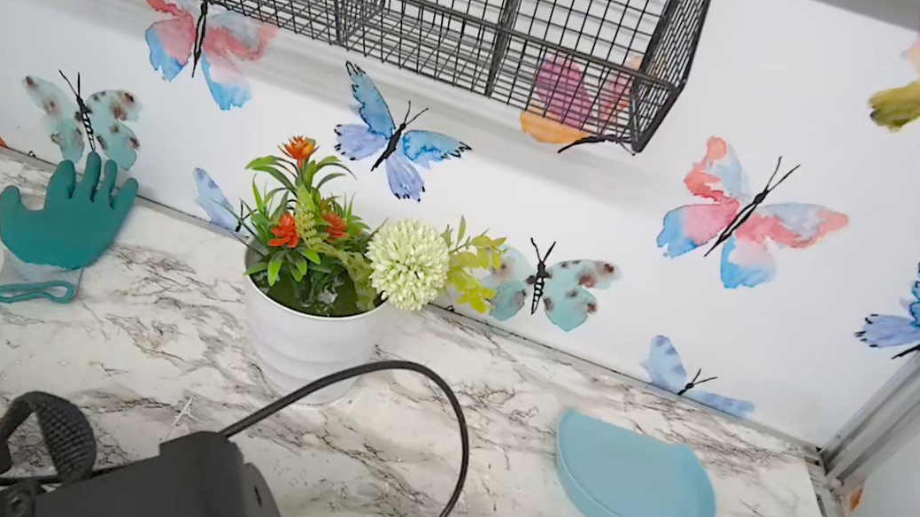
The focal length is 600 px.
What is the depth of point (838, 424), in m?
0.64
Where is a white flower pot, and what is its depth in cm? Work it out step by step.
Location: (305, 347)
Edges: (248, 329), (373, 355)
Apparent size = √((373 - 248)² + (355 - 329)²) = 128 px
True size ≈ 10.4 cm
Depth = focal length × true size / apparent size = 600 × 10.4 / 128 = 48.8 cm
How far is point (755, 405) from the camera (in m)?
0.66
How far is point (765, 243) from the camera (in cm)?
56.2
